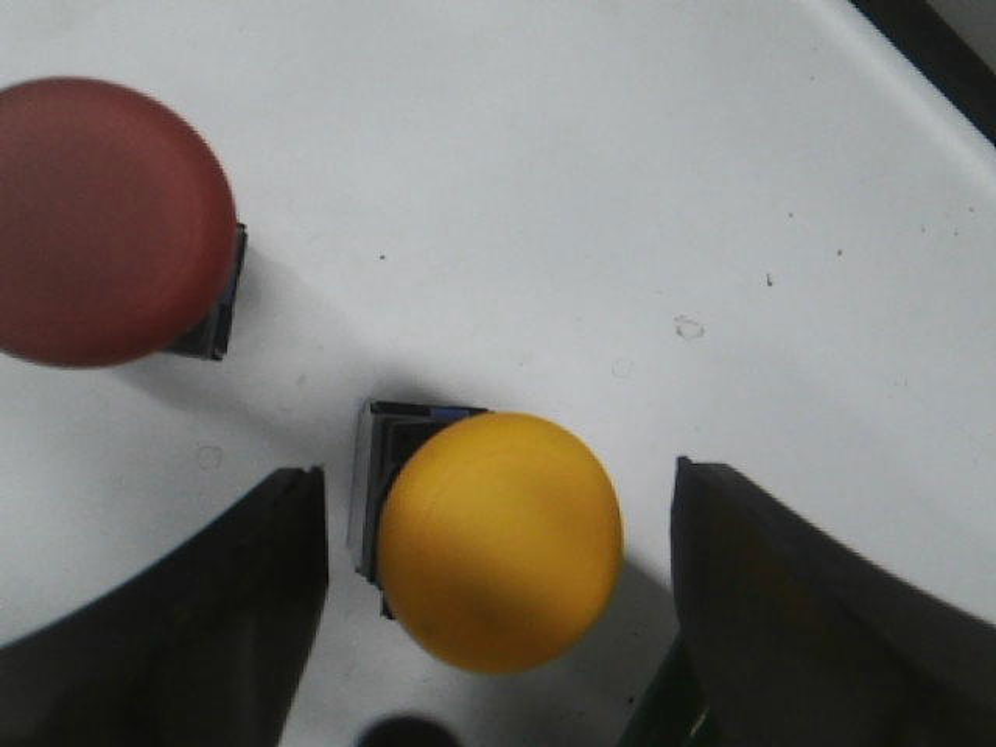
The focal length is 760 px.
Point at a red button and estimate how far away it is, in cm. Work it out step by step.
Pixel: (115, 195)
Edge pixels: (118, 86), (118, 361)
Apparent span = 361 − 86 = 275 px
True span ≈ 3.7 cm
Depth = focal length × true span / apparent span = 760 × 3.7 / 275 = 10.2 cm
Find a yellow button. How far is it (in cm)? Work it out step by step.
Pixel: (500, 545)
Edge pixels: (500, 414), (500, 671)
Apparent span = 671 − 414 = 257 px
True span ≈ 3.8 cm
Depth = focal length × true span / apparent span = 760 × 3.8 / 257 = 11.2 cm
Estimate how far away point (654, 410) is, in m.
0.21
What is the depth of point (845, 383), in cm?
22.9
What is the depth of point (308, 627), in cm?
10.9
